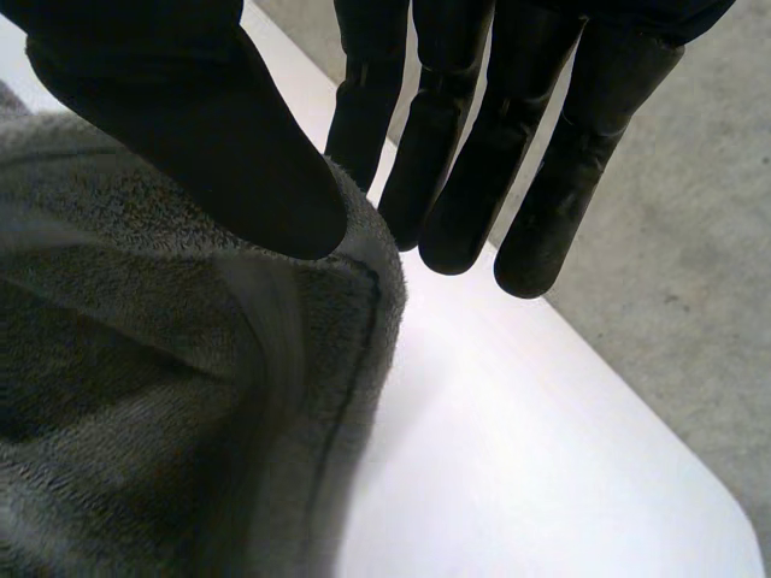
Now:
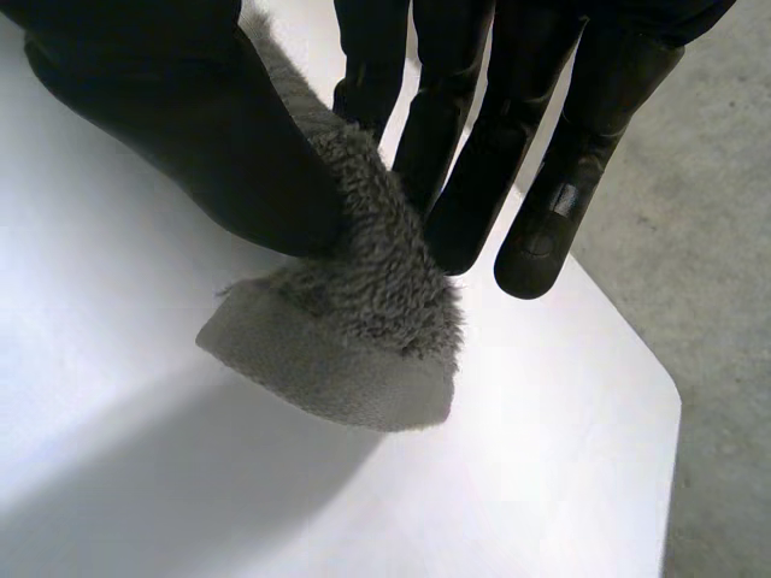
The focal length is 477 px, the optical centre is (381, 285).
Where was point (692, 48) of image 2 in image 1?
[709, 99]
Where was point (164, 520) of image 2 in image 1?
out of view
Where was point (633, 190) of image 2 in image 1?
[655, 264]
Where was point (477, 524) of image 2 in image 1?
out of view
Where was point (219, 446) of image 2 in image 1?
out of view
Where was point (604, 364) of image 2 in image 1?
[655, 493]
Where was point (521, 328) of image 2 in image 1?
[547, 460]
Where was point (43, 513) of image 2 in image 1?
out of view
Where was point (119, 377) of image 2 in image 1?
out of view
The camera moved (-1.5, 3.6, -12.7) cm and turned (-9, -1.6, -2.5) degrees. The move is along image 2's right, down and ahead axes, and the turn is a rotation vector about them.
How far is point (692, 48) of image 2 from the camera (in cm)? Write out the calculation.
Same point in image 1: (709, 99)
Lens distortion: small
Corrected for the turn = (709, 99) rotated by (9, 1.6, 2.5) degrees = (766, 18)
Parallax in x = 766 - 692 = 74 px
Pixels from centre = 766 - 381 = 385 px
Depth = (focal length · move right - pixels from centre · move ahead) / parallax = (477 · (-1.5) - 385 · (-12.7)) / 74 = (-715.5 - (-4889.5)) / 74 = 4174 / 74 = 56.4 cm
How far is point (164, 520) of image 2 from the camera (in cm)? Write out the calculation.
Same point in image 1: out of view, so can't triangulate
Depth ≈ 21.9 cm
